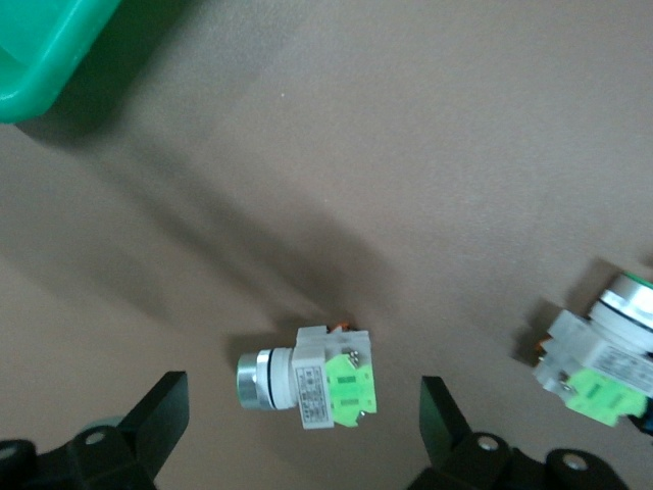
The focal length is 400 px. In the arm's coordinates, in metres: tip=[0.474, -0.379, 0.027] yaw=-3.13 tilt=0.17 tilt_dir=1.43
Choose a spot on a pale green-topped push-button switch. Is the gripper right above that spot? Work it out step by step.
Pale green-topped push-button switch: at (306, 382)
Where the gripper would land: (306, 386)
Offset right in the image ≈ 0.000 m
Offset up in the image ≈ 0.002 m
Image right, in the arm's axes = (cos(yaw), sin(yaw)) = (cos(-3.13), sin(-3.13)) = (-1.000, -0.012)
Image up, in the arm's axes = (-sin(yaw), cos(yaw)) = (0.012, -1.000)
Move = offset right * image right + offset up * image up = 0.000 * (-1.000, -0.012) + 0.002 * (0.012, -1.000) = (0.000, -0.002) m
Target = tip + move = (0.474, -0.379) + (0.000, -0.002) = (0.474, -0.381) m
Distance to move = sqrt(0.000^2 + (-0.002)^2) = 0.002 m
Lined up (within 0.02 m)? 0.002 < 0.02, so yes
